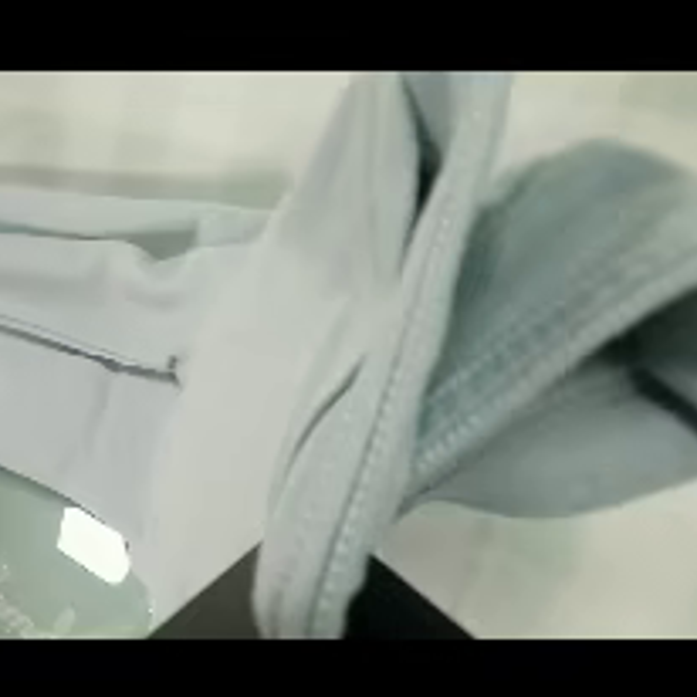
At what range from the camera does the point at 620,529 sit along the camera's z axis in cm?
26.2

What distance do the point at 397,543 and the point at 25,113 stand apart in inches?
11.79

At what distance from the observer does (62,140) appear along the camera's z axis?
39.9 cm

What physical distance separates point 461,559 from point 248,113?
0.201 metres

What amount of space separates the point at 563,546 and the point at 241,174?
0.648ft

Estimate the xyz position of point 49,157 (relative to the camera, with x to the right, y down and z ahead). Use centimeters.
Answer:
(-15.8, -10.1, 40.7)

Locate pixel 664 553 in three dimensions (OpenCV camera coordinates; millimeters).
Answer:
(102, 67, 255)

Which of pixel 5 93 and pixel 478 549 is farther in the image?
pixel 5 93

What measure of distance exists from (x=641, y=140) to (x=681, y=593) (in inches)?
5.65

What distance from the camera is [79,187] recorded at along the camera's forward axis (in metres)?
0.393

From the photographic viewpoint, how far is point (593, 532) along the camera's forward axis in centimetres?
26.7

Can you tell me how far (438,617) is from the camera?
13.9 cm

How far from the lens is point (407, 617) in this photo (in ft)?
0.451

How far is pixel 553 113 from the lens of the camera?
260mm

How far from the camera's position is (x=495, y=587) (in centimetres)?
29.0

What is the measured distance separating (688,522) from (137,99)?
0.292 metres

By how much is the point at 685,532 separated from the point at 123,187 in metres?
0.284

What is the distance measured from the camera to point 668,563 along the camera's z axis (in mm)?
255

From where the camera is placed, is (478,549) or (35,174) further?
(35,174)

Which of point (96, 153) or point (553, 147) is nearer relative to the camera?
point (553, 147)

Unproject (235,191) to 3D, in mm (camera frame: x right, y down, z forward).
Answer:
(-49, -68, 337)
